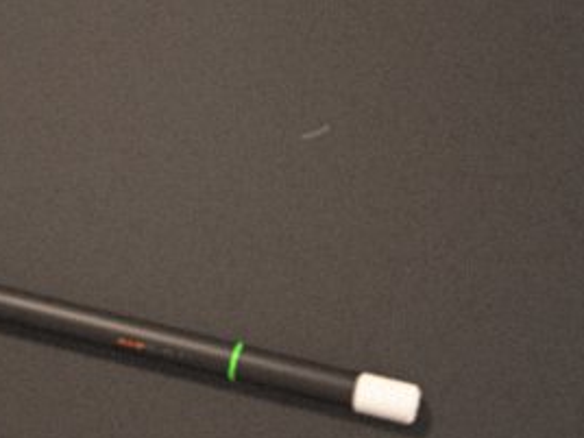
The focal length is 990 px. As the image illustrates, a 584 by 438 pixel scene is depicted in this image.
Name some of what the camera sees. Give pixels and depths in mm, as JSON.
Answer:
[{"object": "pen", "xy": [155, 341], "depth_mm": 218}]

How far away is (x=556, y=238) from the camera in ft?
0.73

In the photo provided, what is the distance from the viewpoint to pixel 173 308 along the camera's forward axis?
229 mm

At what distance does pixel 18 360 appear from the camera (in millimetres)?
229

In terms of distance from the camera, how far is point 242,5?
0.26m
